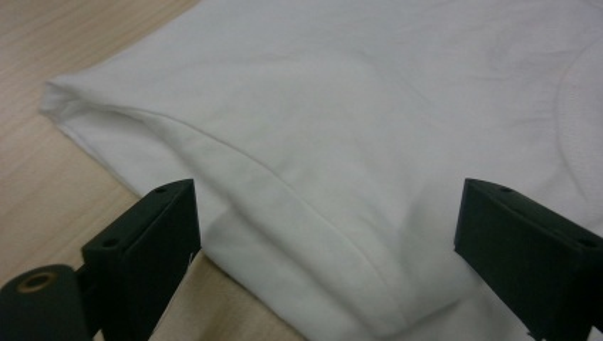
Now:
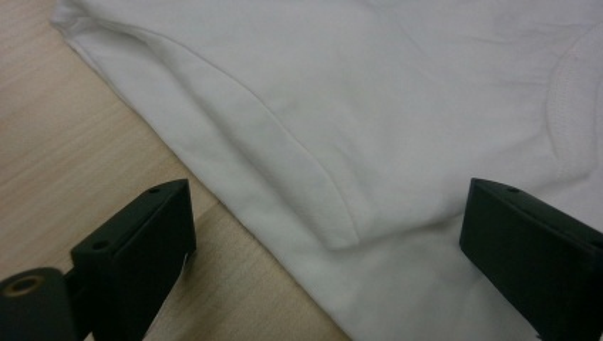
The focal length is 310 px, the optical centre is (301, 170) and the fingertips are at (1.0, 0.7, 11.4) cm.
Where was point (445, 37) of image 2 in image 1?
[445, 80]
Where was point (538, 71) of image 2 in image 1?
[541, 105]
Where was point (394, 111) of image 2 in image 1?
[411, 167]
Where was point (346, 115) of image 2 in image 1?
[364, 179]
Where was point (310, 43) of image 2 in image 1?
[314, 104]
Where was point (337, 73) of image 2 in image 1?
[346, 133]
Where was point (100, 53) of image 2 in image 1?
[95, 137]
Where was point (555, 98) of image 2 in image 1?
[565, 133]
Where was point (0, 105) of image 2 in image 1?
out of view
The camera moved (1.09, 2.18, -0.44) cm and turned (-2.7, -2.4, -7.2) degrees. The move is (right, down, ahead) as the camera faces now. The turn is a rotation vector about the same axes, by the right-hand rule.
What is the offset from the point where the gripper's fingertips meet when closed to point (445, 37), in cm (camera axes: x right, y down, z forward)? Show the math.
Same point in image 1: (445, 80)
Lens distortion: small
Without the rotation = (445, 80) rotated by (2.7, 2.4, 7.2) degrees = (475, 82)
Disparity in y = 82 - 37 = 45 px
Pixels from centre = 82 - 170 = -88 px
Depth = (focal length × move down - pixels from centre × move ahead) / disparity = (310 × 2.18 - (-88) × (-0.44)) / 45 = (675.8 - 38.72) / 45 = 637.08 / 45 = 14.2 cm
Right of the camera = (x - centre x) × depth / focal length = (445 - 301) × 14.2 / 310 = 6.6 cm
Down from the camera = (y - centre y) × depth / focal length = (37 - 170) × 14.2 / 310 = -6.1 cm
From the fingertips = (right, down, depth) - fingertips = (6.6, -6.1, 14.2) - (1.0, 0.7, 11.4) = (5.6, -6.8, 2.8) cm
Between the fingers? no
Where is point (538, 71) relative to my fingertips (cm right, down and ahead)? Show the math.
Same point in image 1: (541, 105)
Lens distortion: small
Without the rotation = (541, 105) rotated by (2.7, 2.4, 7.2) degrees = (572, 120)
Disparity in y = 120 - 71 = 49 px
Pixels from centre = 120 - 170 = -50 px
Depth = (focal length × move down - pixels from centre × move ahead) / disparity = (310 × 2.18 - (-50) × (-0.44)) / 49 = (675.8 - 22) / 49 = 653.8 / 49 = 13.3 cm
Right of the camera = (x - centre x) × depth / focal length = (538 - 301) × 13.3 / 310 = 10.2 cm
Down from the camera = (y - centre y) × depth / focal length = (71 - 170) × 13.3 / 310 = -4.2 cm
From the fingertips = (right, down, depth) - fingertips = (10.2, -4.2, 13.3) - (1.0, 0.7, 11.4) = (9.2, -4.9, 1.9) cm
Between the fingers? no
